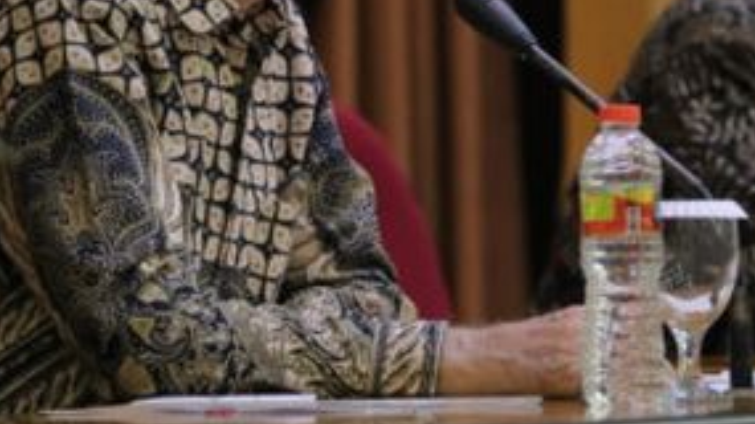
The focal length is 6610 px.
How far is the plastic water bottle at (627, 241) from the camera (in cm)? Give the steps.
Edge pixels: (611, 103), (631, 418)
Actual span ≈ 24.7 cm
Apparent span = √((631 - 611)² + (418 - 103)²) = 316 px
Distance from the camera = focal length × actual span / apparent span = 6610 × 24.7 / 316 = 516.7 cm
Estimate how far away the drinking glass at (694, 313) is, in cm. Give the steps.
Edge pixels: (698, 199), (698, 410)
Actual span ≈ 16.6 cm
Apparent span = 410 - 199 = 211 px
Distance from the camera = focal length × actual span / apparent span = 6610 × 16.6 / 211 = 520.0 cm
